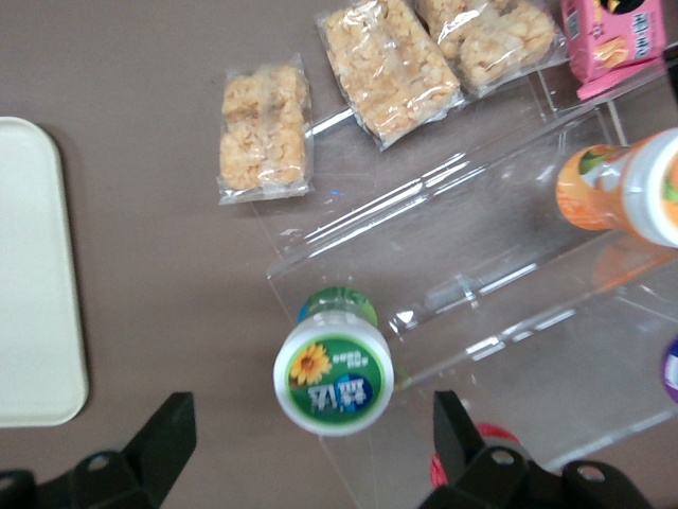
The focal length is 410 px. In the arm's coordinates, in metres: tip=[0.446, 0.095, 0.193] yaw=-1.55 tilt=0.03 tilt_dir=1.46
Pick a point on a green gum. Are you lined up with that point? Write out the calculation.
Green gum: pixel (334, 374)
Where the gripper would land: (324, 366)
Offset right in the picture ≈ 0.005 m
Offset up in the picture ≈ -0.004 m
Picture right, in the arm's axes = (cos(yaw), sin(yaw)) = (cos(-1.55), sin(-1.55)) = (0.021, -1.000)
Picture up, in the arm's axes = (-sin(yaw), cos(yaw)) = (1.000, 0.021)
Move = offset right × picture right + offset up × picture up = 0.005 × (0.021, -1.000) + (-0.004) × (1.000, 0.021) = (-0.004, -0.005) m
Goal = tip + move = (0.446, 0.095) + (-0.004, -0.005) = (0.442, 0.090) m
Distance to move = √((-0.004)² + (-0.005)²) = 0.006 m
Lined up (within 0.02 m)? 0.006 < 0.02, so yes
